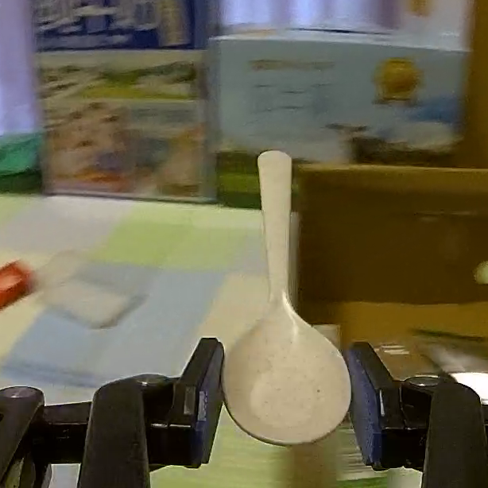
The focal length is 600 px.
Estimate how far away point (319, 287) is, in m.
0.518
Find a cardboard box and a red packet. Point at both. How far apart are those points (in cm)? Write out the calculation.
Cardboard box: at (375, 98), depth ≈ 62.2 cm
Red packet: at (9, 285), depth ≈ 50.5 cm
Offset across the image ≈ 39.7 cm
Depth offset = 62.2 − 50.5 = 11.7 cm
Straight-line distance = √(offset across the image² + depth offset²) = √(39.7² + 11.7²) = 41.4 cm
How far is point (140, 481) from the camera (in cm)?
6.7
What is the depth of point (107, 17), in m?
0.622
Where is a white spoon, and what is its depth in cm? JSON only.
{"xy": [287, 385], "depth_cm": 12.9}
